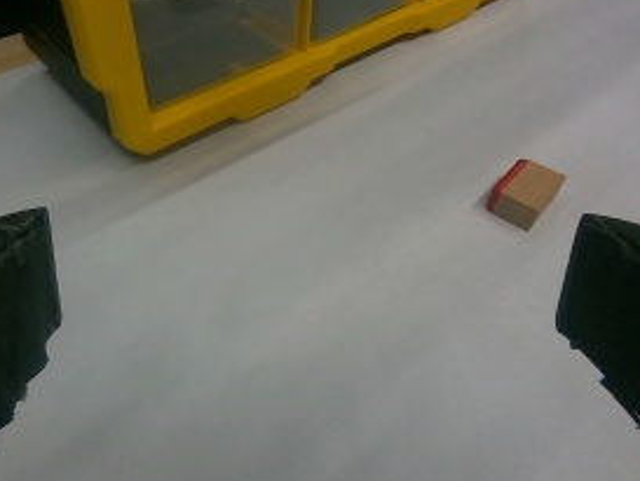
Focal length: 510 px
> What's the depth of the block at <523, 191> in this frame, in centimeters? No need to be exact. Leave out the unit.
25
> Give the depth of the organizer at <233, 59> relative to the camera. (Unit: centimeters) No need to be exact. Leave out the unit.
30
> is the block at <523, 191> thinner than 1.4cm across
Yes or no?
no
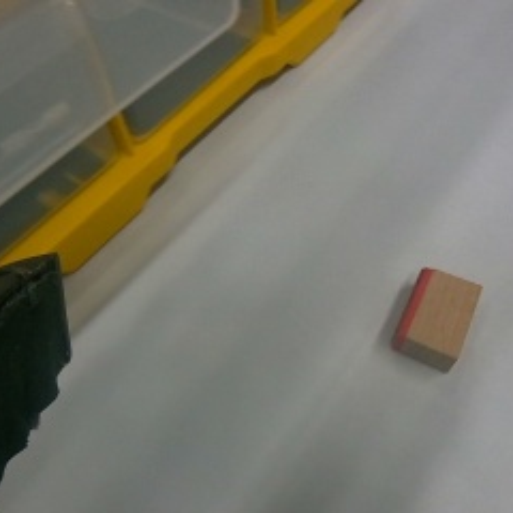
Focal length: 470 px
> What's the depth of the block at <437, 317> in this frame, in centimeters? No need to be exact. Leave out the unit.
18
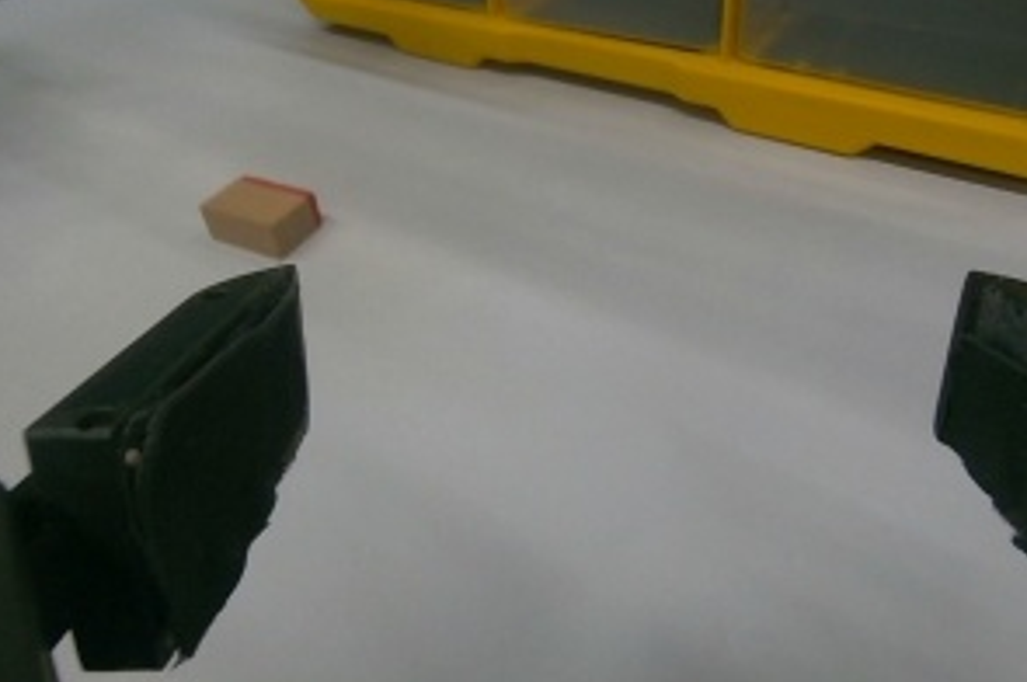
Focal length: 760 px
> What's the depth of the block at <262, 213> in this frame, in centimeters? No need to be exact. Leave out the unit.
27
